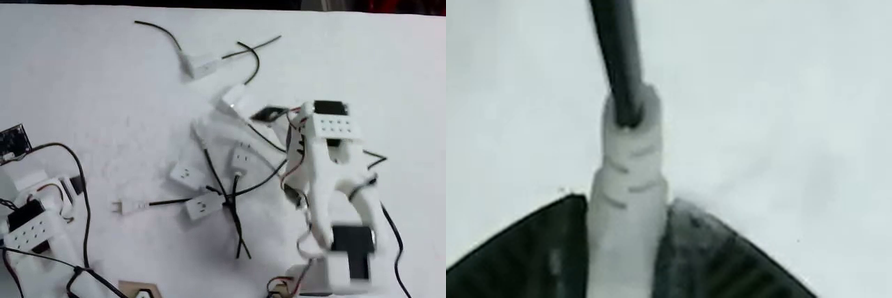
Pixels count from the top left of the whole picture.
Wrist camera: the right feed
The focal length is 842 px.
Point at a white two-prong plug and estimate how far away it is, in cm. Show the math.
Location: (621, 224)
Edges: (589, 224), (664, 234)
Apparent span = sqrt((664 - 589)^2 + (234 - 224)^2) = 76 px
Real span ≈ 1.1 cm
Distance = focal length * real span / apparent span = 842 * 1.1 / 76 = 12.2 cm
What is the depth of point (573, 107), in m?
0.194
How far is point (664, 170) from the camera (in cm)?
20.1
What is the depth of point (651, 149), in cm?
11.8
